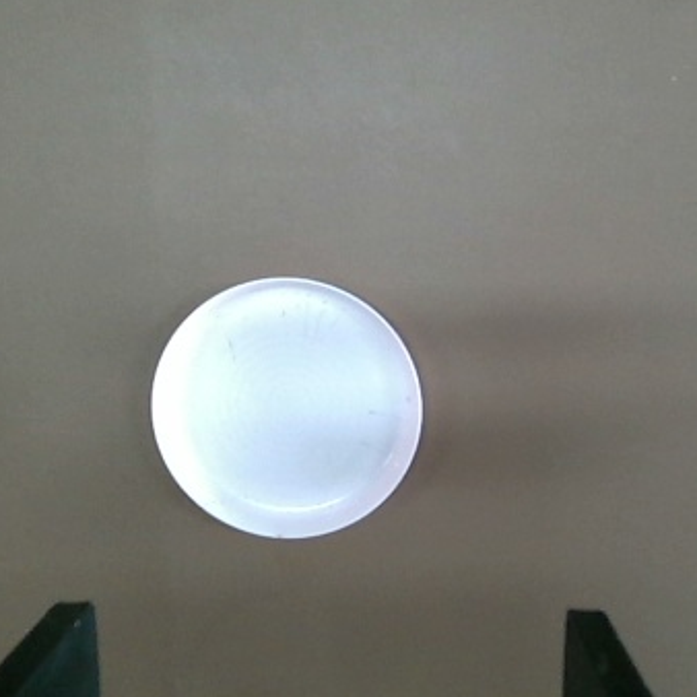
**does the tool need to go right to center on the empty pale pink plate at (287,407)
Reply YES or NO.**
NO

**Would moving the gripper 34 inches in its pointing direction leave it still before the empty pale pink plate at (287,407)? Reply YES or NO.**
NO

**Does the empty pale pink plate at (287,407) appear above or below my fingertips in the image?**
above

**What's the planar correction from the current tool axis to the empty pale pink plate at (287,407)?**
left by 2.3 inches, down by 1.4 inches

